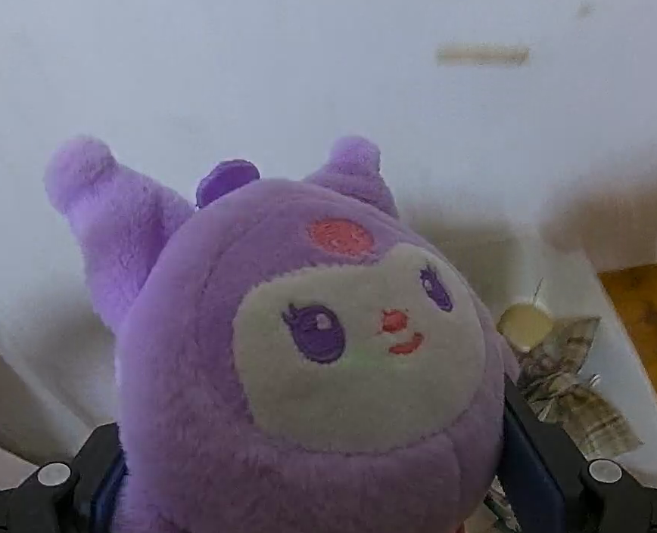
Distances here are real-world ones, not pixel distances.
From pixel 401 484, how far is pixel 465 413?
0.067 feet

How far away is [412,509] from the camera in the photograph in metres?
0.08

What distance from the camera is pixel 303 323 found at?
3.14 inches

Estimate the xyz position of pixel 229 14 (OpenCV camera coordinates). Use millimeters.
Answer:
(-65, -166, 270)

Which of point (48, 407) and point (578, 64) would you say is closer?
point (578, 64)

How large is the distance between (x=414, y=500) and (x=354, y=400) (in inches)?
0.89

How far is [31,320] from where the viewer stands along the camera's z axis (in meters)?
0.39

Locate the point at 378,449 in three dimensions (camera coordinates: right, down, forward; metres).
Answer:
(0.009, 0.032, 0.076)

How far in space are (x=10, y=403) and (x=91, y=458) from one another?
0.51 m

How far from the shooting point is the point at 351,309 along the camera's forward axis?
0.273 ft

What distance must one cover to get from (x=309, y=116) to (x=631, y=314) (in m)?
0.38

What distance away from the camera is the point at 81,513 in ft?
0.22

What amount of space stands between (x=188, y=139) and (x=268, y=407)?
0.959 feet

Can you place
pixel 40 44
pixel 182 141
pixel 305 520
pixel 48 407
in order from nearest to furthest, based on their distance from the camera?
pixel 305 520 < pixel 40 44 < pixel 182 141 < pixel 48 407

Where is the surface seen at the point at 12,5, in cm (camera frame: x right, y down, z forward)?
(-19.8, -16.3, 20.7)

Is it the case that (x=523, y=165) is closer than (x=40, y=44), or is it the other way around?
(x=40, y=44)

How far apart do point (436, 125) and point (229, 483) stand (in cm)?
30.1

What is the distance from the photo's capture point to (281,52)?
11.47 inches

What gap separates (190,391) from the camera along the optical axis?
0.236ft

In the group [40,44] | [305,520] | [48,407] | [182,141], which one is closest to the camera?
[305,520]

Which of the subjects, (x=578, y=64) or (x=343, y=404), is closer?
(x=343, y=404)

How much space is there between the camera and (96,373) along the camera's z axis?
459 mm

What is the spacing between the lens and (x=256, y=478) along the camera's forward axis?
0.07 metres
